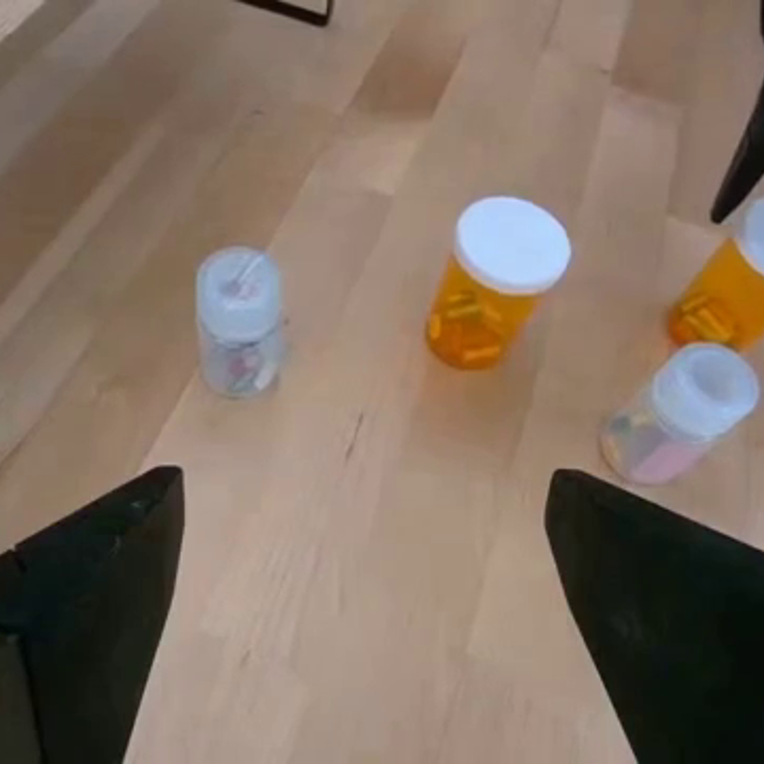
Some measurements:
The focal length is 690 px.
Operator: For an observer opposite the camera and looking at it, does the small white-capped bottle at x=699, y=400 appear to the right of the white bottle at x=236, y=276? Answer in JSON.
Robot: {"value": "no"}
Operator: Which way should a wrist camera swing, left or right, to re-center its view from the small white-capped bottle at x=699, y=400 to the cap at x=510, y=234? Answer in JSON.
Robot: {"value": "left"}
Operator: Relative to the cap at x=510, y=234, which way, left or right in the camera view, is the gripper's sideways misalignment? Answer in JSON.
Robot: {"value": "left"}
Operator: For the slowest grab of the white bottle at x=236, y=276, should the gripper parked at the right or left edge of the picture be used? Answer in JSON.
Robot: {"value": "right"}
